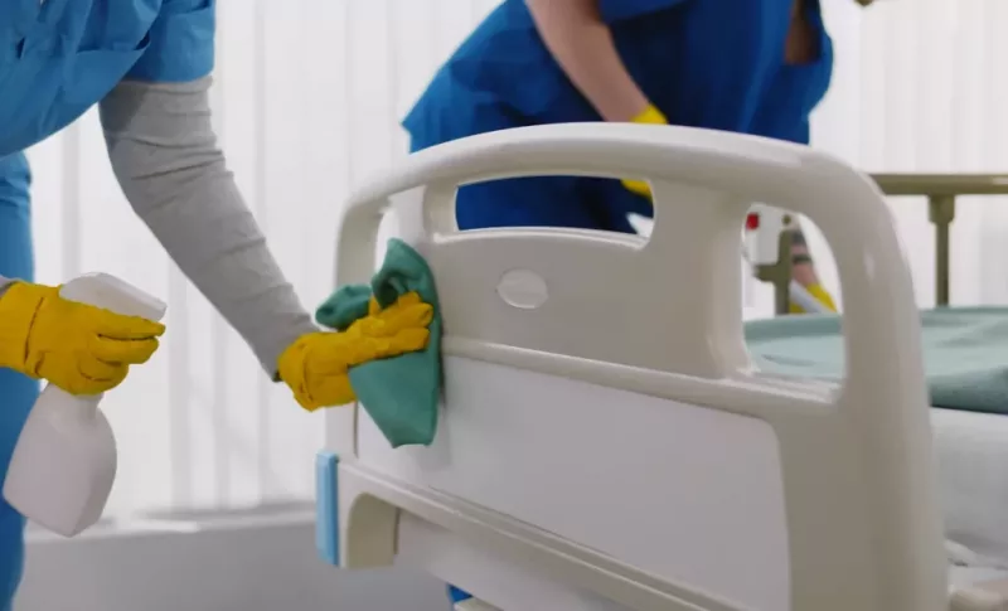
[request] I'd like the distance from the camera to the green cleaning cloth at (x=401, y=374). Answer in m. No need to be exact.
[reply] 1.90
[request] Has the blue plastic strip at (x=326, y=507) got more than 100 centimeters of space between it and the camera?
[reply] Yep.
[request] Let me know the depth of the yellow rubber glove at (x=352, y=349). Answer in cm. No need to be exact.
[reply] 192
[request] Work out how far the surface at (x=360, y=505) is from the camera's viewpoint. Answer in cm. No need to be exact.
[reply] 213
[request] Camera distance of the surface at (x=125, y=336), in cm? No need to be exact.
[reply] 178
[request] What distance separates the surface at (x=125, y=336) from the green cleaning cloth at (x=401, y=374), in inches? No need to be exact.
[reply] 13
